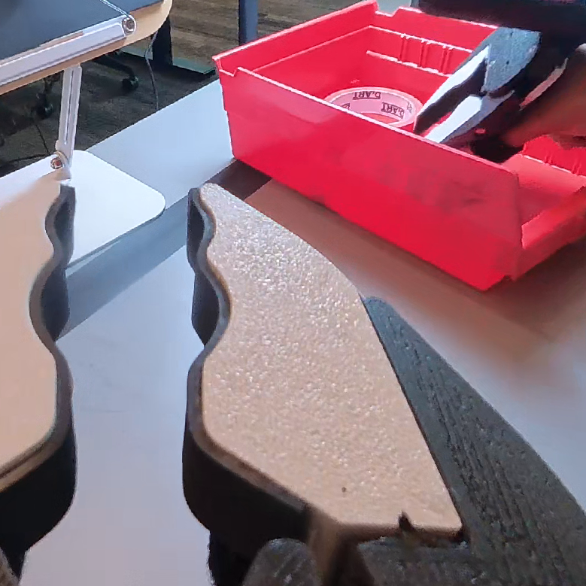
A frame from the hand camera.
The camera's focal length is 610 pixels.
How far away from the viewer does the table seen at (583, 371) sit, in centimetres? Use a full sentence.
In this image, the depth of the table seen at (583, 371) is roughly 42 centimetres.
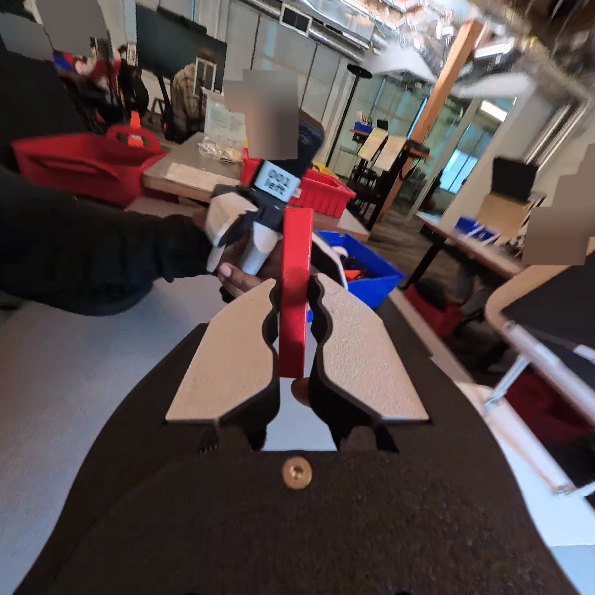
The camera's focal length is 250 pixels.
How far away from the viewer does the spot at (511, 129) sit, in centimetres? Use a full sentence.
In this image, the depth of the spot at (511, 129) is roughly 393 centimetres.
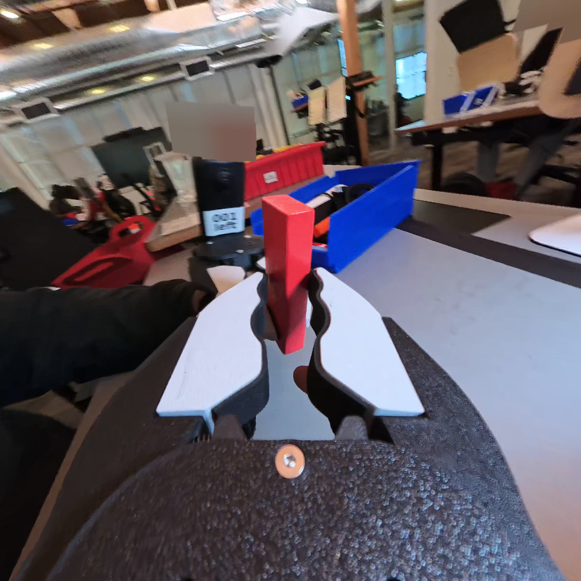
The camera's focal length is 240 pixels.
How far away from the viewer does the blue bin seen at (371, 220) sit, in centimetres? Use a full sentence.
In this image, the depth of the blue bin seen at (371, 220) is roughly 42 centimetres.
